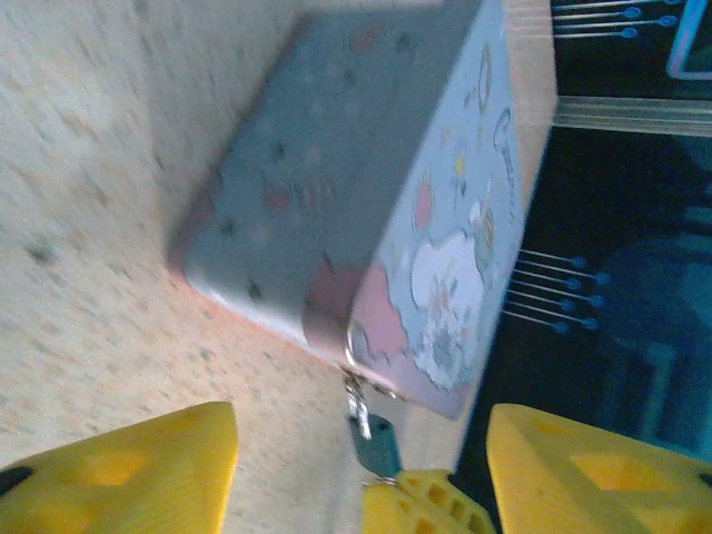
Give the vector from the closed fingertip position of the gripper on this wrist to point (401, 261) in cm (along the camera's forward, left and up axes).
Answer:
(3.0, -1.2, 3.5)

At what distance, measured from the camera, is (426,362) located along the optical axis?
16.6 cm

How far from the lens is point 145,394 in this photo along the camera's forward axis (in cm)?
14.9

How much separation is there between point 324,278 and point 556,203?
29.03 inches

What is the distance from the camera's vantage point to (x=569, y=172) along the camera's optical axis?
748mm

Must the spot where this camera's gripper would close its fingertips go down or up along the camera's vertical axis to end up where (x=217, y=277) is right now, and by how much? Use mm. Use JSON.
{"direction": "up", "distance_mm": 31}

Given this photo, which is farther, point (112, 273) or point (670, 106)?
point (670, 106)

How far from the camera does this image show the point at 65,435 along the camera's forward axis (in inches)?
5.04

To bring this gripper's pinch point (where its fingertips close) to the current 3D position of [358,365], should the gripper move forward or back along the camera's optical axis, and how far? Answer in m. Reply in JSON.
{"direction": "forward", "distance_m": 0.025}

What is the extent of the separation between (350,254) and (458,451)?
644 millimetres

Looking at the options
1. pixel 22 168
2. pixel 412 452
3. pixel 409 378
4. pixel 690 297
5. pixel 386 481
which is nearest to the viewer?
pixel 22 168

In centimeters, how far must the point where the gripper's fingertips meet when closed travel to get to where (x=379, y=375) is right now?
3.8

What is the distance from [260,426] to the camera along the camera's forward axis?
211 millimetres

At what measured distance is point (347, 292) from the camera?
0.356ft

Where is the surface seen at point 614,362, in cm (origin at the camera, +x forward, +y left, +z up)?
(66.1, -39.9, -14.7)

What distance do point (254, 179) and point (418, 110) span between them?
5.6cm

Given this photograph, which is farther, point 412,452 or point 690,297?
point 690,297

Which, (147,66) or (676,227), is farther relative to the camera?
(676,227)

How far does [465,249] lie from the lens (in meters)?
0.173

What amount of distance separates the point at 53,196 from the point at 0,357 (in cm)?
4.3

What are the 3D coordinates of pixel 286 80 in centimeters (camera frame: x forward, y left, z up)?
(15.8, 2.6, 6.8)

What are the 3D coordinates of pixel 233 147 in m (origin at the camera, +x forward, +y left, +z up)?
(0.155, 0.044, 0.043)

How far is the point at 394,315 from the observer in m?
0.127

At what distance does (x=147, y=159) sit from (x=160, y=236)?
25 mm

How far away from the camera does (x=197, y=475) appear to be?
0.073 m

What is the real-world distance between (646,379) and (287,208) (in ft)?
2.320

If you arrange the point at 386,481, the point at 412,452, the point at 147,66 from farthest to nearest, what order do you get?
the point at 412,452 > the point at 386,481 > the point at 147,66
